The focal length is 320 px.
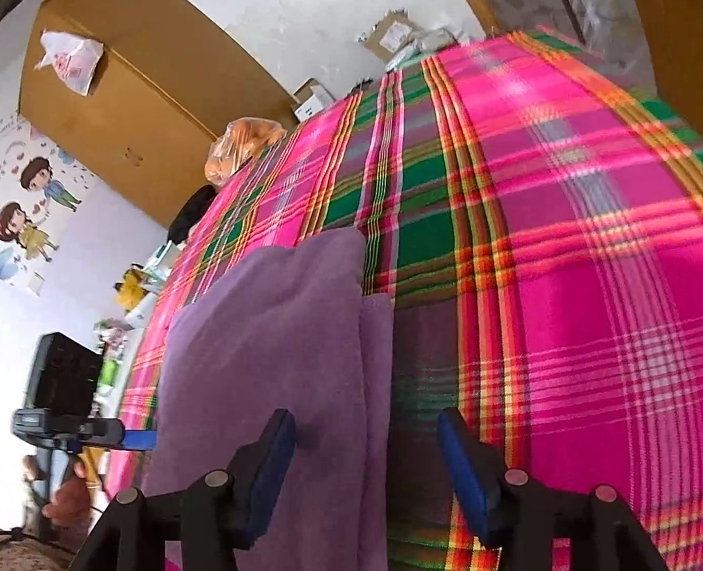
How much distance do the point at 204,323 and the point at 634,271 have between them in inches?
9.47

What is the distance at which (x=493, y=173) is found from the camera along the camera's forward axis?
18.7cm

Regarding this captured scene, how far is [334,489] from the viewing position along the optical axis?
101 mm

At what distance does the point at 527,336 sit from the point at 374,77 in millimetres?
1498

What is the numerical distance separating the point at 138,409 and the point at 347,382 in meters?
0.396

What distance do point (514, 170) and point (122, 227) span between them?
1872 mm

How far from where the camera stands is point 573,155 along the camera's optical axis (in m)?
0.154

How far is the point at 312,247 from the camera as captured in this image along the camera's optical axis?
0.207 metres

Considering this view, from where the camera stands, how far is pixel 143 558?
0.041m

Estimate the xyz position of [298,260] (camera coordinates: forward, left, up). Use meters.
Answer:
(0.206, 0.034, 0.017)

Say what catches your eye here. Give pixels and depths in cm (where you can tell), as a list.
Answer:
- orange bag [239,147]: 87.3 cm
- purple cloth [276,356]: 15.3 cm
- wooden wardrobe [125,100]

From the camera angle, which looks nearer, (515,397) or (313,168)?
(515,397)

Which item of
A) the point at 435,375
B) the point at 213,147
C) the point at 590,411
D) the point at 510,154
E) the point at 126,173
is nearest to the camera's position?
the point at 590,411

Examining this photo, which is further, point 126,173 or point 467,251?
point 126,173

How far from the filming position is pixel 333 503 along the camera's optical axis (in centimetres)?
9.7

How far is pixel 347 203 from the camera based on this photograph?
273 mm

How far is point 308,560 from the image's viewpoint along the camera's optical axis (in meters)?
0.086

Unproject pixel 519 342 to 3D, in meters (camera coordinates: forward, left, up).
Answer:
(0.120, -0.070, -0.022)
